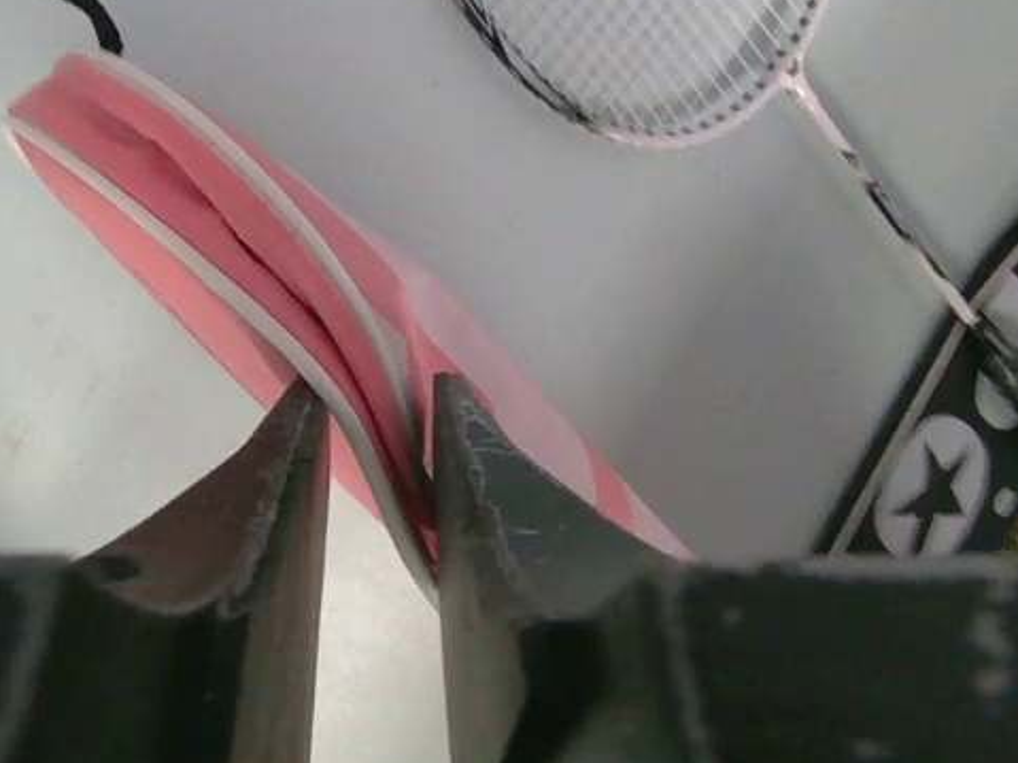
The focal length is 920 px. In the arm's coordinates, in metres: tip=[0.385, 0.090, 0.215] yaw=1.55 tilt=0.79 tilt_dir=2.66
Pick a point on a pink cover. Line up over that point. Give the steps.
Pink cover: pixel (292, 290)
Going straight down, the gripper lands at: (368, 380)
Offset right in the image ≈ -0.009 m
Offset up in the image ≈ 0.014 m
Image right, in the arm's axes = (cos(yaw), sin(yaw)) = (cos(1.55), sin(1.55)) = (0.021, 1.000)
Image up, in the arm's axes = (-sin(yaw), cos(yaw)) = (-1.000, 0.021)
Move = offset right · image right + offset up · image up = -0.009 · (0.021, 1.000) + 0.014 · (-1.000, 0.021) = (-0.014, -0.009) m
Target = tip + move = (0.385, 0.090) + (-0.014, -0.009) = (0.371, 0.081) m
Distance to move = √((-0.014)² + (-0.009)²) = 0.017 m
Already lined up (within 0.02 m)? 0.017 < 0.02, so yes
